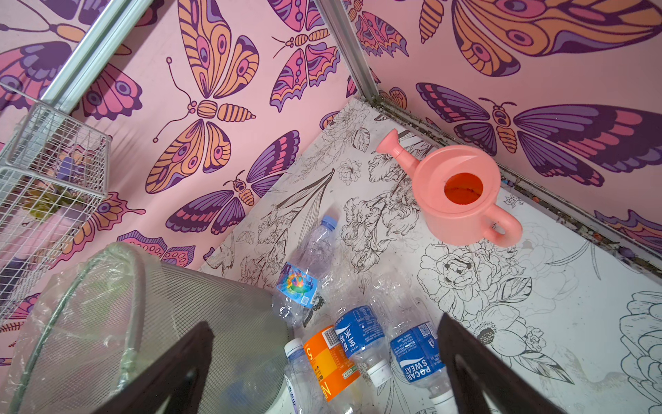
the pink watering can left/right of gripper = Right.
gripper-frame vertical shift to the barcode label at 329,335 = Down: 24.3cm.
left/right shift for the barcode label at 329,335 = Right: 0.5cm.
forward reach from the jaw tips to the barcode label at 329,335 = 17.4cm.
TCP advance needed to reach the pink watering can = 21.1cm.
